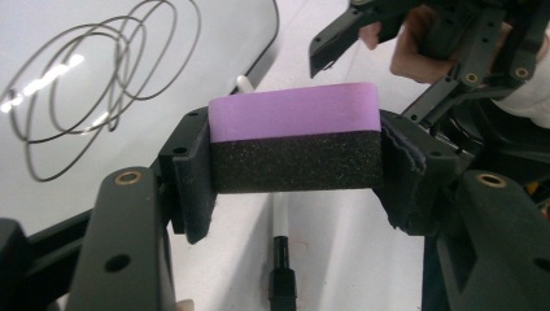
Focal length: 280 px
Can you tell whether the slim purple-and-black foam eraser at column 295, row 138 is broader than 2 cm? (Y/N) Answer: Y
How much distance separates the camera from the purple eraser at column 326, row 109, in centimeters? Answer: 9.1 cm
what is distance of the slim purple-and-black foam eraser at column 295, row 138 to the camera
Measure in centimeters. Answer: 9.2 cm
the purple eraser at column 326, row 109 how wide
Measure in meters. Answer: 0.015 m
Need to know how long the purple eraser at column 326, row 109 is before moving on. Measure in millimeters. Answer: 56 mm
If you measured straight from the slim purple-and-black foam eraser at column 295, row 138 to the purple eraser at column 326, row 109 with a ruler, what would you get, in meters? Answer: 0.014 m
